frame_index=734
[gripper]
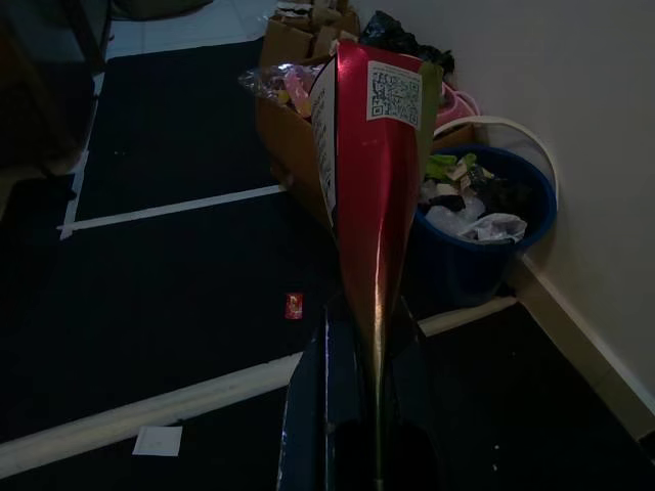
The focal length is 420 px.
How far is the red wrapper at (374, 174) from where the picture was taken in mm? About 95 mm.
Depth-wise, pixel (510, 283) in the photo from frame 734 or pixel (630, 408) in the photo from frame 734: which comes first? Pixel (630, 408) in the photo from frame 734.
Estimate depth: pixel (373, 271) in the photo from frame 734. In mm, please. About 84 mm.
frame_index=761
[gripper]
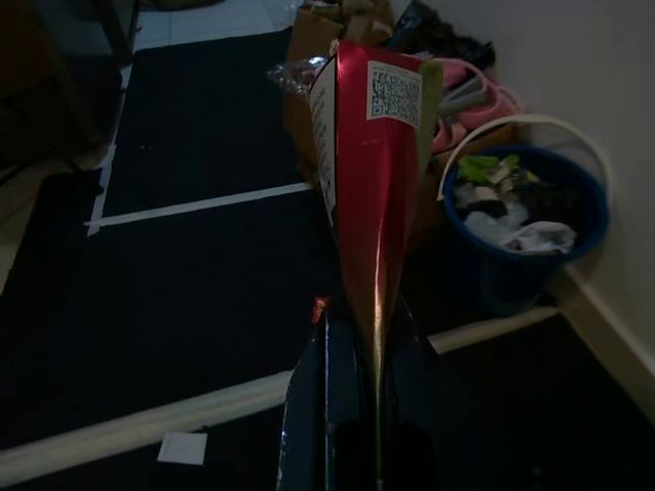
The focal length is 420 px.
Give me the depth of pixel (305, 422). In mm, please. About 68 mm.
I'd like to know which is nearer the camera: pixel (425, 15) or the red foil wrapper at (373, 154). The red foil wrapper at (373, 154).
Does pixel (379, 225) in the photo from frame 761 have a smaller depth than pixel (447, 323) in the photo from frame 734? Yes.
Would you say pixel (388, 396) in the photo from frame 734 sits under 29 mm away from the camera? No.
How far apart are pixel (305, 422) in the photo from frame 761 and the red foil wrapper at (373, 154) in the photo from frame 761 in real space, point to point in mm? About 58 mm.
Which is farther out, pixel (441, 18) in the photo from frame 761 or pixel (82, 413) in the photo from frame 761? Pixel (441, 18) in the photo from frame 761.
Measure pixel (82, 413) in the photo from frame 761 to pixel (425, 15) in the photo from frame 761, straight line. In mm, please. About 1222 mm.
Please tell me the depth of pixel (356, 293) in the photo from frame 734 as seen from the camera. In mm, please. About 83 mm.
